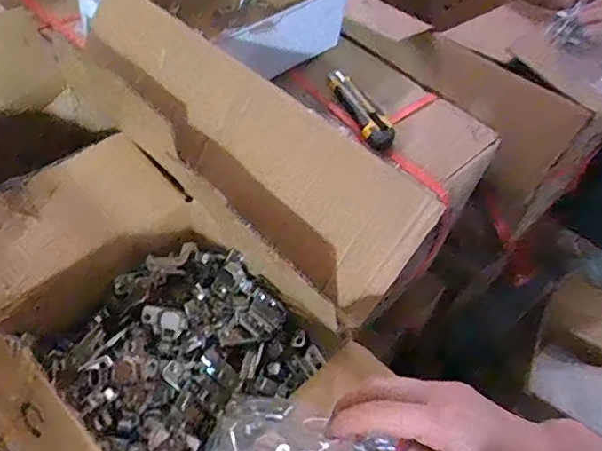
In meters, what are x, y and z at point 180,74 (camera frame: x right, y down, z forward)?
(-0.132, -0.165, 0.564)

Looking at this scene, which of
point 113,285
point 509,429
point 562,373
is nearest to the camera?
point 509,429

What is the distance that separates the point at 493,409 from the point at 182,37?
44.8 cm

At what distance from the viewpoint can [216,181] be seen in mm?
583

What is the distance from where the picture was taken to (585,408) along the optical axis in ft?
2.860

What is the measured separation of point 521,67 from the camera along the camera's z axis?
2.533 feet

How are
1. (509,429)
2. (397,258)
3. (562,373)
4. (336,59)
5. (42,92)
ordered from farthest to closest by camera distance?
(562,373)
(336,59)
(42,92)
(397,258)
(509,429)

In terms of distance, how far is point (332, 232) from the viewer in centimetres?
51.1

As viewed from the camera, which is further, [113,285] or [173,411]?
[113,285]

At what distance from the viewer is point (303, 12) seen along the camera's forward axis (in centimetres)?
73.7

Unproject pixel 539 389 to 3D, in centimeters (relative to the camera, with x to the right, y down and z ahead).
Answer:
(37.8, 26.1, 88.9)

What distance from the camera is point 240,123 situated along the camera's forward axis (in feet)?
1.767

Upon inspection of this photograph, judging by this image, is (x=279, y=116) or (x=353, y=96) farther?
(x=353, y=96)

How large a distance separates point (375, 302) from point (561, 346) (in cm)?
59.5

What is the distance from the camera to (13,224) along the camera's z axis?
1.731 ft

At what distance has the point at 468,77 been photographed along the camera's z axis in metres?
0.765

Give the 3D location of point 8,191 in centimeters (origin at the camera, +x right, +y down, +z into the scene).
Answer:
(-30.5, -3.5, 53.0)

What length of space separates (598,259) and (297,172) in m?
0.797

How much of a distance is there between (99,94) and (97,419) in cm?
34.7

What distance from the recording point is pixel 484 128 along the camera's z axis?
2.356 feet

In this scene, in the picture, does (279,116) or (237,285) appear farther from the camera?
(237,285)

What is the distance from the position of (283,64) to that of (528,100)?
33.9 centimetres

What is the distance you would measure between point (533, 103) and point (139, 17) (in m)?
0.528
